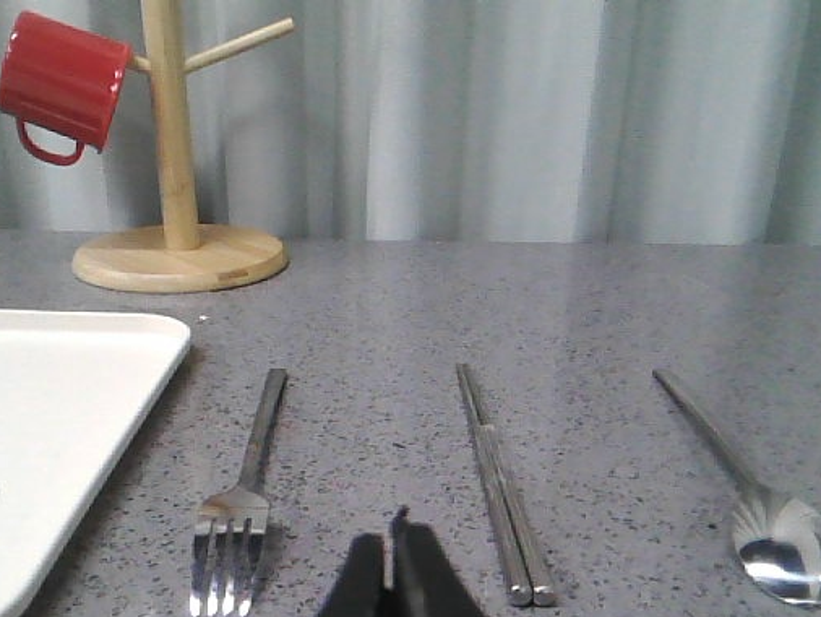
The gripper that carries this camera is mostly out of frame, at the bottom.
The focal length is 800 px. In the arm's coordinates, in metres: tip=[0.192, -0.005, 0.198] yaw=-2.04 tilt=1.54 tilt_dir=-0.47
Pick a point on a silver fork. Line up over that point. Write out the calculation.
Silver fork: at (234, 515)
Spot straight below the gripper: below the image
Offset right in the image: about -0.054 m
Offset up in the image: about 0.136 m
Image right, in the arm's axes = (cos(yaw), sin(yaw)) = (cos(-2.04), sin(-2.04)) = (-0.452, -0.892)
Image up, in the arm's axes = (-sin(yaw), cos(yaw)) = (0.892, -0.452)
Move = offset right * image right + offset up * image up = -0.054 * (-0.452, -0.892) + 0.136 * (0.892, -0.452) = (0.146, -0.013) m
New position = tip + move = (0.192, -0.005) + (0.146, -0.013) = (0.338, -0.018) m
Length of the move = sqrt(0.146^2 + (-0.013)^2) = 0.147 m
Already lined up (within 0.02 m)? 0.147 >= 0.02, so no
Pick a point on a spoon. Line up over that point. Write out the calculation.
Spoon: at (790, 551)
Spot straight below the gripper: below the image
Offset right in the image: about 0.135 m
Offset up in the image: about 0.136 m
Image right, in the arm's axes = (cos(yaw), sin(yaw)) = (cos(-2.04), sin(-2.04)) = (-0.452, -0.892)
Image up, in the arm's axes = (-sin(yaw), cos(yaw)) = (0.892, -0.452)
Move = offset right * image right + offset up * image up = 0.135 * (-0.452, -0.892) + 0.136 * (0.892, -0.452) = (0.060, -0.182) m
New position = tip + move = (0.192, -0.005) + (0.060, -0.182) = (0.252, -0.187) m
Length of the move = sqrt(0.060^2 + (-0.182)^2) = 0.192 m
Already lined up (within 0.02 m)? 0.192 >= 0.02, so no
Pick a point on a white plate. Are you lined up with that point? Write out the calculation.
White plate: at (4, 414)
Spot straight below the gripper: below the image
Offset right in the image: about -0.173 m
Offset up in the image: about 0.229 m
Image right, in the arm's axes = (cos(yaw), sin(yaw)) = (cos(-2.04), sin(-2.04)) = (-0.452, -0.892)
Image up, in the arm's axes = (-sin(yaw), cos(yaw)) = (0.892, -0.452)
Move = offset right * image right + offset up * image up = -0.173 * (-0.452, -0.892) + 0.229 * (0.892, -0.452) = (0.282, 0.051) m
New position = tip + move = (0.192, -0.005) + (0.282, 0.051) = (0.474, 0.046) m
Length of the move = sqrt(0.282^2 + 0.051^2) = 0.287 m
Lined up (within 0.02 m)? 0.287 >= 0.02, so no
